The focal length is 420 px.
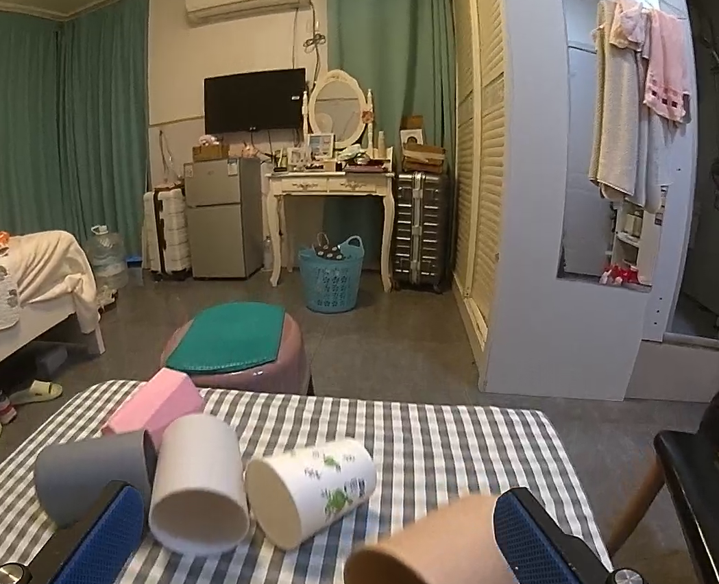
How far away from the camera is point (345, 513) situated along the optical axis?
0.924 feet

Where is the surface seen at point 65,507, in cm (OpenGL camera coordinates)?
(-22.8, -15.9, -23.8)

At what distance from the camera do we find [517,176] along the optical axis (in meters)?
1.218

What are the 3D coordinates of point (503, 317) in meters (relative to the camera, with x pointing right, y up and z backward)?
(0.479, -0.073, -1.354)

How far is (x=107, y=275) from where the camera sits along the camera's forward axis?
2.526 m

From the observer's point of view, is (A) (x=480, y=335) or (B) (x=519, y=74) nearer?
(B) (x=519, y=74)

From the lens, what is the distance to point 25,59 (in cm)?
226.2

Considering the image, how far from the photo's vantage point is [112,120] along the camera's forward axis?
9.425 ft

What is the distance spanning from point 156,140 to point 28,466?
316.0 cm

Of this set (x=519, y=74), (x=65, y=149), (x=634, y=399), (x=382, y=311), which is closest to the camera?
(x=519, y=74)

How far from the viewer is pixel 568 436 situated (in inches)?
46.66

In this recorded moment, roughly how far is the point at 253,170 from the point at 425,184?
1141 millimetres

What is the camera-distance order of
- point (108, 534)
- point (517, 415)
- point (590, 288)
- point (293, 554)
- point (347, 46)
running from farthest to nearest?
1. point (347, 46)
2. point (590, 288)
3. point (517, 415)
4. point (293, 554)
5. point (108, 534)

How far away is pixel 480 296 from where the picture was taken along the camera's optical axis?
1864mm

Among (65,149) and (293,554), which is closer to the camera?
(293,554)

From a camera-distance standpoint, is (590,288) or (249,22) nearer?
(590,288)

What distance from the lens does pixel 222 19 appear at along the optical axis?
2.536 metres

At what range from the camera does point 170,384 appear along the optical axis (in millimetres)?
373

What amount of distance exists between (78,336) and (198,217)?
1218 mm

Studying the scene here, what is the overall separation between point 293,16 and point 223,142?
3.499 feet

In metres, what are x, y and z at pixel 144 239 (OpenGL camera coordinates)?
(-1.533, 0.430, -2.788)

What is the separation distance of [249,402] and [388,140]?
8.142 feet

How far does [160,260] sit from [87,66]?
6.650 ft
